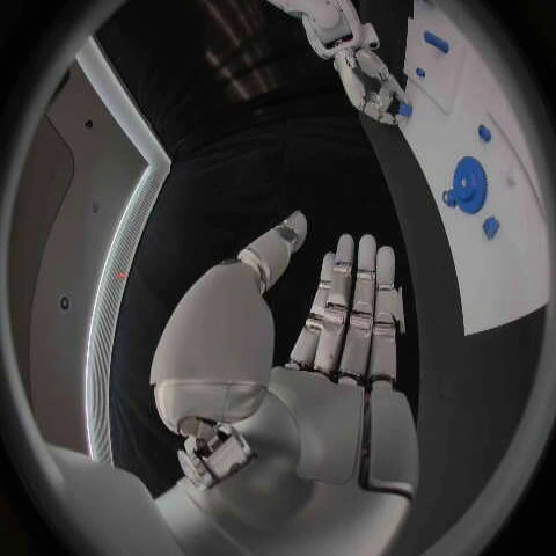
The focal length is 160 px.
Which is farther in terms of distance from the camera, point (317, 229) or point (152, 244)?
point (152, 244)

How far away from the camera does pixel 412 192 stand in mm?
268

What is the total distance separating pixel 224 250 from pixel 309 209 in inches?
17.91

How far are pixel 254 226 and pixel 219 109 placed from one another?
111.9cm

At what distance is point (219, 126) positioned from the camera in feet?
3.902

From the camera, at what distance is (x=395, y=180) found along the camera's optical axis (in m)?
0.342

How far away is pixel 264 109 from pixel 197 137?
72.3cm

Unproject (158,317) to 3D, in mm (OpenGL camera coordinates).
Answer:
(-708, -189, -747)

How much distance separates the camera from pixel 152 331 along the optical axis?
28.55 inches

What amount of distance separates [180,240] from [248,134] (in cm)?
89.4

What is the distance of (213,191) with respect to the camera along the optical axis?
3.191 ft

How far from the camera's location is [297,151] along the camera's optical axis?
89.9 centimetres

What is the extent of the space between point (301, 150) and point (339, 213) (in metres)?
0.499

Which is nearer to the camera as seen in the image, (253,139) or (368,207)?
(368,207)

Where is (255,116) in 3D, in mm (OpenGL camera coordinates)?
(-222, 1147, -1130)

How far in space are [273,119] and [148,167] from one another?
4.189ft

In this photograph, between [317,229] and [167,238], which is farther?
[167,238]

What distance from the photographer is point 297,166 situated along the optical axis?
2.790 feet

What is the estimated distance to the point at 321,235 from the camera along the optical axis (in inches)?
25.91

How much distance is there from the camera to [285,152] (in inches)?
36.36

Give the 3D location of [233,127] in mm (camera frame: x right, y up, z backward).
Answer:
(-437, 1112, -1193)
